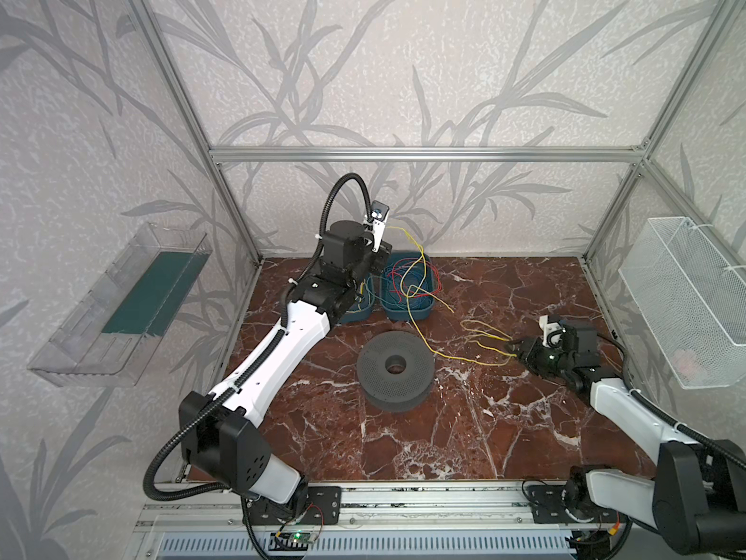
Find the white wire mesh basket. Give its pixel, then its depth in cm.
(719, 333), 62.2 cm
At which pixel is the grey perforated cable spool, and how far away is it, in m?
(395, 368), 0.959 m
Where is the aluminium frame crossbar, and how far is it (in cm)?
(220, 154), 95.3 cm
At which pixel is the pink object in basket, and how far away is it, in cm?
(691, 368), 73.1 cm
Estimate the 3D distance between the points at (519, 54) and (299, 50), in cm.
50.2
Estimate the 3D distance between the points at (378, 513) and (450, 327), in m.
0.51
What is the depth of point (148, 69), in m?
0.77
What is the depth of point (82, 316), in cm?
61.5
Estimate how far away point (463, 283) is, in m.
1.16
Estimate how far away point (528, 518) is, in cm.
74.0
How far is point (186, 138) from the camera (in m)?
0.90
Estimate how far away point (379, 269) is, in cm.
71.0
